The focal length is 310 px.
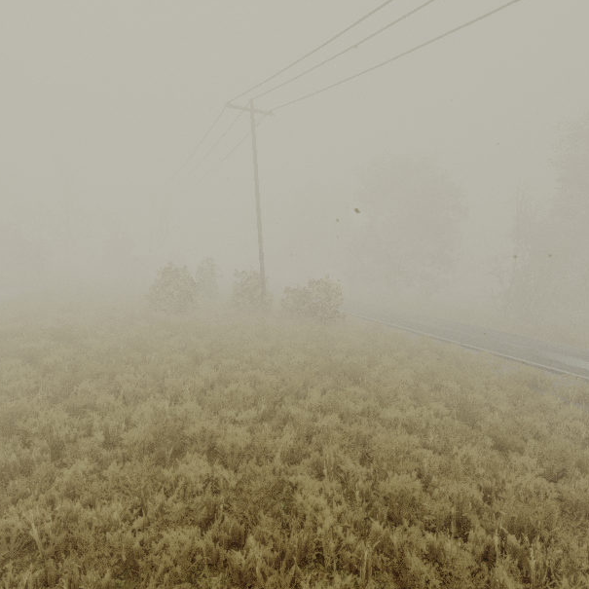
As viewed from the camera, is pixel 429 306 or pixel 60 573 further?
pixel 429 306

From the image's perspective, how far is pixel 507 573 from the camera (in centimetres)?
406

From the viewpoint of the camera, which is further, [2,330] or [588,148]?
[588,148]

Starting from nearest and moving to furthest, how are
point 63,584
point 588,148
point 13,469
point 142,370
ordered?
point 63,584
point 13,469
point 142,370
point 588,148

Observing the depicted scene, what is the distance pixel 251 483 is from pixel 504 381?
9.92m

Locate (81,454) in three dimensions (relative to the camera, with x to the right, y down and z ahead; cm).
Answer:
(-351, 262, 506)

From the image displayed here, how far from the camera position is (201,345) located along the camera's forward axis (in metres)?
10.7

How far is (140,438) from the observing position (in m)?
5.28

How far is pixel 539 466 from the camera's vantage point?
6.25m

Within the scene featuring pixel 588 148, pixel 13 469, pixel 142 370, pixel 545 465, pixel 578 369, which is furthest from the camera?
pixel 588 148

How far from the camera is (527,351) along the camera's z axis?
15.1m

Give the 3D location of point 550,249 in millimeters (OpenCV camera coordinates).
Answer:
(18753, -3291, 23206)

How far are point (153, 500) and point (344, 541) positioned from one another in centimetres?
261

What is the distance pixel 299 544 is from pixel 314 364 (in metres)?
6.98

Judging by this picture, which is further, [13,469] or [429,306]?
[429,306]

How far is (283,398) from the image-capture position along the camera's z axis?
8.27m

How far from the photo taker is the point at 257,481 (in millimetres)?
4269

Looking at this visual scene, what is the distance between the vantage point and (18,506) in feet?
13.2

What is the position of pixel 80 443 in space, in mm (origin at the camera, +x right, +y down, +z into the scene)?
(-3522, 2444, 5053)

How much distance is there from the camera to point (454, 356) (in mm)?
13335
